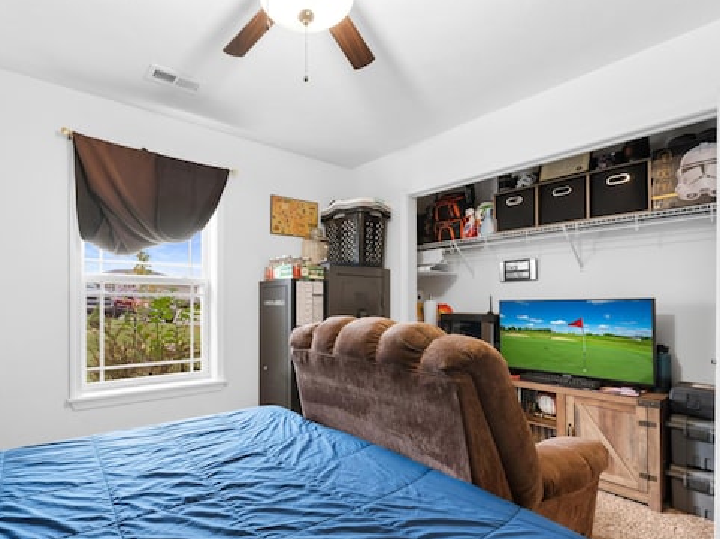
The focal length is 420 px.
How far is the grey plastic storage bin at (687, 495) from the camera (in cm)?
250.8
